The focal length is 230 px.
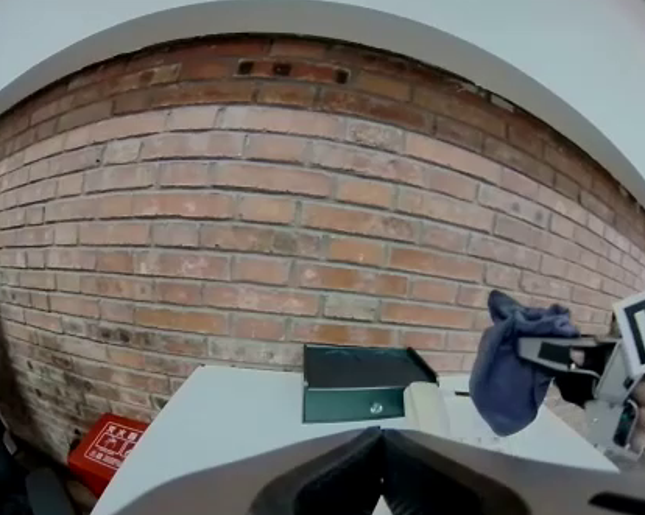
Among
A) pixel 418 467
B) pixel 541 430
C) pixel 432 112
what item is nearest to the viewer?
pixel 418 467

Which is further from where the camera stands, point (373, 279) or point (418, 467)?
point (373, 279)

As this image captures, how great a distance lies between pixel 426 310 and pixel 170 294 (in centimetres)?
56.1

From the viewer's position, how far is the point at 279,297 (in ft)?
1.59

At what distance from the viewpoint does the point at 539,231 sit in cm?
45.4

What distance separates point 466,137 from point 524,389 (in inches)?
20.19

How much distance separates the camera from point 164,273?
488 mm

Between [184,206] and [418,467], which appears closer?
[418,467]

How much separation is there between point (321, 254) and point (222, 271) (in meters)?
0.20

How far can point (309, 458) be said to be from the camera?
2.58 inches

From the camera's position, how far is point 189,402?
0.36 m

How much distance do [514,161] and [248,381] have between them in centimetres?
78.7

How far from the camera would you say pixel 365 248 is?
47.1 cm

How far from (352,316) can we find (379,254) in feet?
0.47

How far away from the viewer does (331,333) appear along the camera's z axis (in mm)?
485

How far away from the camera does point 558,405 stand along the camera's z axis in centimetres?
48.4

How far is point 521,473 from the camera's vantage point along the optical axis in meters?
0.03

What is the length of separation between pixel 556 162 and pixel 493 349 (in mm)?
613

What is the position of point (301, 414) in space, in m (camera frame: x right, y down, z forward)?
(-0.048, 0.267, 0.354)

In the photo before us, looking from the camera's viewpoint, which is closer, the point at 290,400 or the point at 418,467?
the point at 418,467

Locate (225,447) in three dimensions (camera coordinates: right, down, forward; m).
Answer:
(-0.158, 0.260, 0.271)

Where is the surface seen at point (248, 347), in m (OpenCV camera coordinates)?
(-0.167, 0.189, 0.492)

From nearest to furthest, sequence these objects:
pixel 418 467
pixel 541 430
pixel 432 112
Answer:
pixel 418 467
pixel 541 430
pixel 432 112
